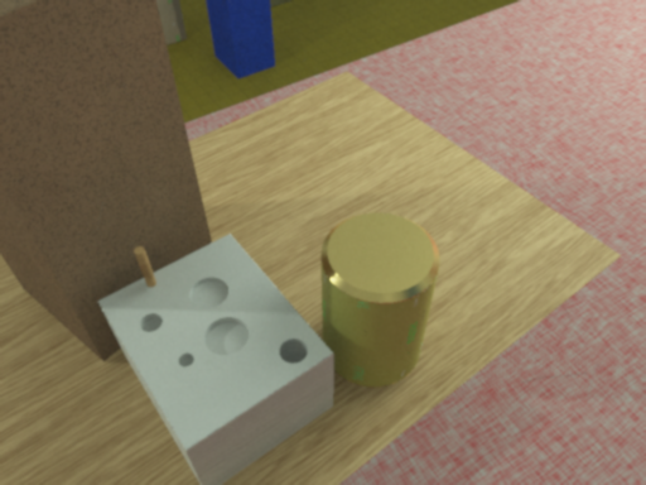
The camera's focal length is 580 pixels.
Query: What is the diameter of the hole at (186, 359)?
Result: ~0.4 inches
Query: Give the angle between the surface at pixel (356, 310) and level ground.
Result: ~90°
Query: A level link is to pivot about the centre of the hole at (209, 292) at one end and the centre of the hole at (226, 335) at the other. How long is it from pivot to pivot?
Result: ~1.5 inches
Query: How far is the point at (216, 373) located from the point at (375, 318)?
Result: ~4.0 inches
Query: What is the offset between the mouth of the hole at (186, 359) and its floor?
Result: ~0.2 inches
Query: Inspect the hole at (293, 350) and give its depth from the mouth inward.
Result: ~0.7 inches
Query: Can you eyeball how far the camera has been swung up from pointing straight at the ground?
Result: ~42°
